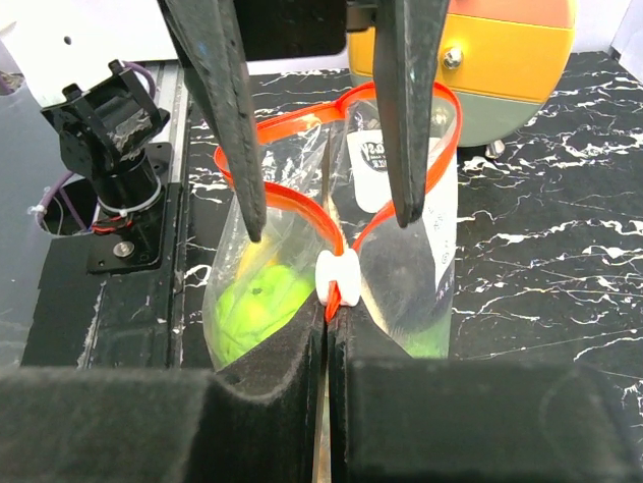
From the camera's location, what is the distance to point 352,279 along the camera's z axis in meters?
0.124

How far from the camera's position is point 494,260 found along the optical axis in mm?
446

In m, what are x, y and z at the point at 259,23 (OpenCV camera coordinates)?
(-0.021, -0.077, 0.158)

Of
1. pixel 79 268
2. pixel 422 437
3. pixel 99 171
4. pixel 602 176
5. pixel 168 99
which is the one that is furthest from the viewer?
pixel 168 99

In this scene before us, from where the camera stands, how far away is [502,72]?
448 millimetres

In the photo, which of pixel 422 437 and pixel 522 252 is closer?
pixel 422 437

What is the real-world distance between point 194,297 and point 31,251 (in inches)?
7.34

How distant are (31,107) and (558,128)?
2.414ft

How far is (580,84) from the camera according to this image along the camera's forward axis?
0.672 m

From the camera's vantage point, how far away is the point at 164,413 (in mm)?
33

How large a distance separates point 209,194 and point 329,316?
0.428 meters

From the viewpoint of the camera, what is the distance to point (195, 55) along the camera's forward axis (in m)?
0.114

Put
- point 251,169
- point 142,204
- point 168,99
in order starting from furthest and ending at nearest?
point 168,99, point 142,204, point 251,169

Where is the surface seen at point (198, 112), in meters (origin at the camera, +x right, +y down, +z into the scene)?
(-0.170, -0.179, 0.630)

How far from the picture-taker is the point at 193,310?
0.418 m

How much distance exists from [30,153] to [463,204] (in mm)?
535

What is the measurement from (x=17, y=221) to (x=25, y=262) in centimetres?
6.6

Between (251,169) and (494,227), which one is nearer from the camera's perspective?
(251,169)

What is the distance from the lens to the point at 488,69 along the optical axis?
1.478 feet

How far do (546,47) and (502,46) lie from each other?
4.3 cm

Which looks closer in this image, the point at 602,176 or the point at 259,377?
the point at 259,377

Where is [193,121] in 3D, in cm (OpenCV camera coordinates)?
(-17.3, -16.3, 61.6)

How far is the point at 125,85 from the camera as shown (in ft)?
1.321
